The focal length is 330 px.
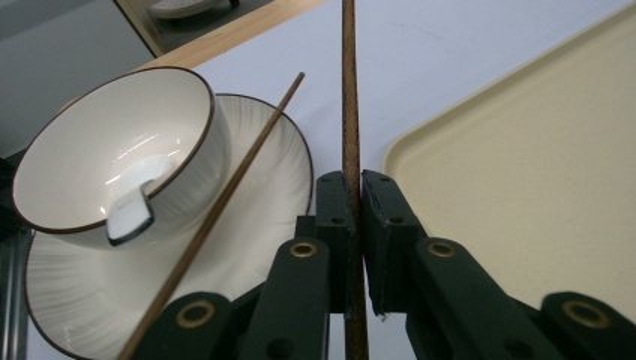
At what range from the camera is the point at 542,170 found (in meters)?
0.191

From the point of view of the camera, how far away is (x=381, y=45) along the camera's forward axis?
0.290 metres

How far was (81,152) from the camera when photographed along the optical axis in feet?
0.671

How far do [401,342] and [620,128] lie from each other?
0.184 meters

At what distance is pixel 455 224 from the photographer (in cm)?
18.4

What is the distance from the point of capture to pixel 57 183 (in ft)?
0.624

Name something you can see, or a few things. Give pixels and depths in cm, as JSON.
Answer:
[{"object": "white bowl", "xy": [113, 150], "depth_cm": 21.6}, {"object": "saucer", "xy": [261, 195], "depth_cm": 21.6}]

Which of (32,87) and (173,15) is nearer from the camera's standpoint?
(32,87)

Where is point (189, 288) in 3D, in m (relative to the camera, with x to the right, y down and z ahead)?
(-0.076, 0.064, 0.191)

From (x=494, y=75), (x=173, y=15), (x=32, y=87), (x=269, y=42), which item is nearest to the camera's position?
(x=494, y=75)

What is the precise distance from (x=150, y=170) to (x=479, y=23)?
29.0 cm

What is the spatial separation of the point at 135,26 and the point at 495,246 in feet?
4.423

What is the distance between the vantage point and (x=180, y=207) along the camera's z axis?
0.540 feet

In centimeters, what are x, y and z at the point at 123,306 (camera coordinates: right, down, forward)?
(-11.5, 7.5, 19.1)

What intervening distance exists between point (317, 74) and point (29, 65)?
4.081ft

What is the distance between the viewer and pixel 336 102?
10.25 inches

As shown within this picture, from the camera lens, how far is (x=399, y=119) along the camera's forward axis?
238 mm

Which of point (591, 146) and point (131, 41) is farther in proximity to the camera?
point (131, 41)
